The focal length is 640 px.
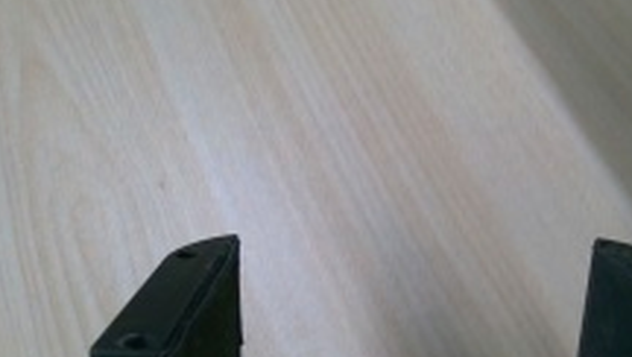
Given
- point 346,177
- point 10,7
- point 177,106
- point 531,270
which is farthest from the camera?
point 10,7

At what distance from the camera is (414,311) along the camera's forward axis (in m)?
0.139

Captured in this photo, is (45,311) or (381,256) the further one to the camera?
(45,311)

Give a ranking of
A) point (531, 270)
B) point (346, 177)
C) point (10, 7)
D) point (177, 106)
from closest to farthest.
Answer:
1. point (531, 270)
2. point (346, 177)
3. point (177, 106)
4. point (10, 7)

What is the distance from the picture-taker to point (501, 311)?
0.435 feet

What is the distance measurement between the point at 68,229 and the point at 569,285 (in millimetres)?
128

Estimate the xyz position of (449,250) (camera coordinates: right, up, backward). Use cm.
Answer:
(3.0, -1.6, -14.0)

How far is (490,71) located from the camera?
150mm

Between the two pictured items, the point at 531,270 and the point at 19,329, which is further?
the point at 19,329

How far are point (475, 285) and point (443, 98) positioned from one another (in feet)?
0.149

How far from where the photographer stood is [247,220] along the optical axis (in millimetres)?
159

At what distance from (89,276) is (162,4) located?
0.079m

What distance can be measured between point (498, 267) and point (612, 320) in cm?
5.0

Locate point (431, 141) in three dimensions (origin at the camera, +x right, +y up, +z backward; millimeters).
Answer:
(27, 8, -150)

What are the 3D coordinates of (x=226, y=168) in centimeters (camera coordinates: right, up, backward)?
(-2.2, 0.2, -16.5)

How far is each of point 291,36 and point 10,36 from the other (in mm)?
93

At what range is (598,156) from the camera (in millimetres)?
136

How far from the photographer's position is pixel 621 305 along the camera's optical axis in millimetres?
84

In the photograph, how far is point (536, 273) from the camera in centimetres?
13.3

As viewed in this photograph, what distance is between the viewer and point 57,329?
0.166 metres

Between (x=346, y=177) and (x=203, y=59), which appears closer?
(x=346, y=177)

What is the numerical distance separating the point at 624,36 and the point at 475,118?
0.038 metres

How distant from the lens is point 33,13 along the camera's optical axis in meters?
0.203
